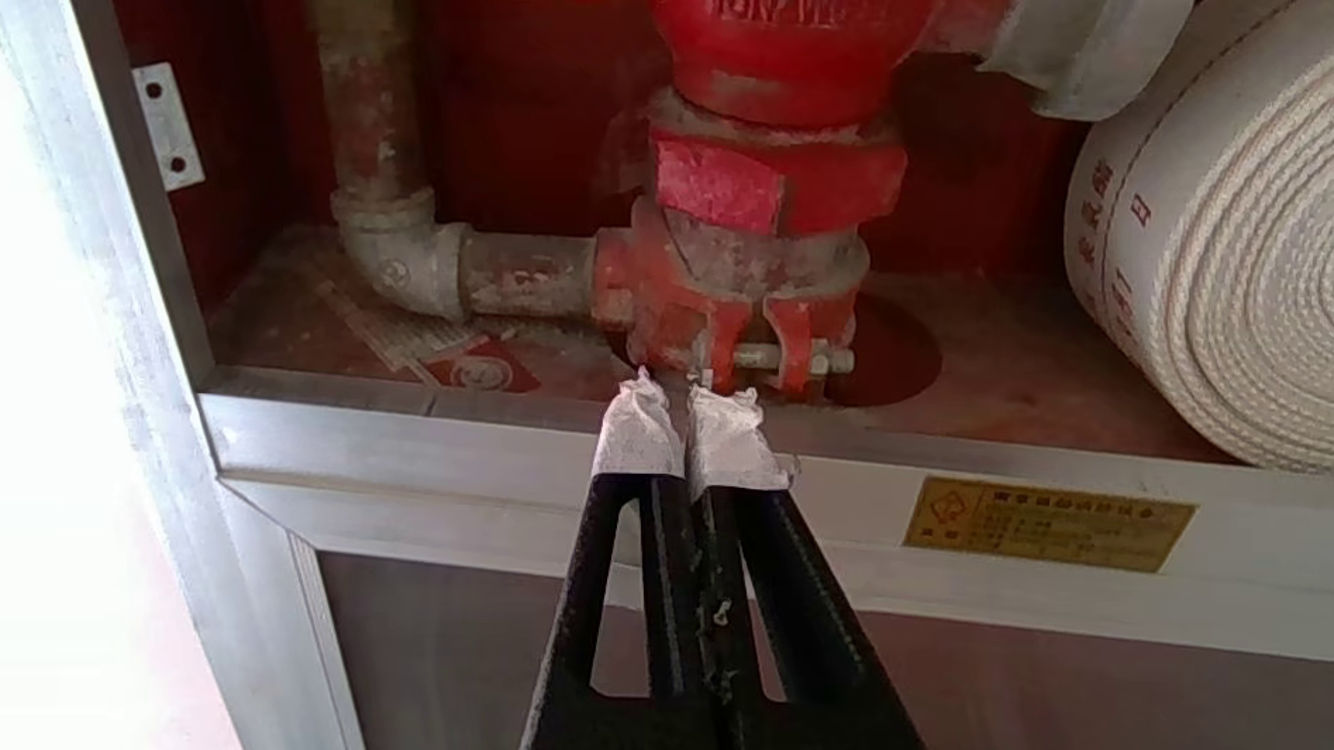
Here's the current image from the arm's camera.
With a dark bar growing down from the image's top, would the small yellow label at (1048, 525) stay uncovered longer than the red valve at (782, 27)?
yes
A graduated filter darkens the photo progressively toward its top edge. Which of the red valve at (782, 27) or the white rolled hose at (1317, 226) gets darkened more?
the red valve
The arm must reach the white rolled hose at (1317, 226), starting from the old grey pipe at (373, 127); which direction across the image is that, left or right?
right
Using only one horizontal arrow key, which one, left or right, walks a crosshair from the red valve at (782, 27) onto the small yellow label at (1048, 525)?
right
If the photo were rotated 180 degrees, would the small yellow label at (1048, 525) be to the right or left of the old grey pipe at (373, 127)?
left
If the arm picks up objects in order from the right of the image to the left, which does it grab first, the silver bottom rail at (486, 437) or the white rolled hose at (1317, 226)?
the white rolled hose
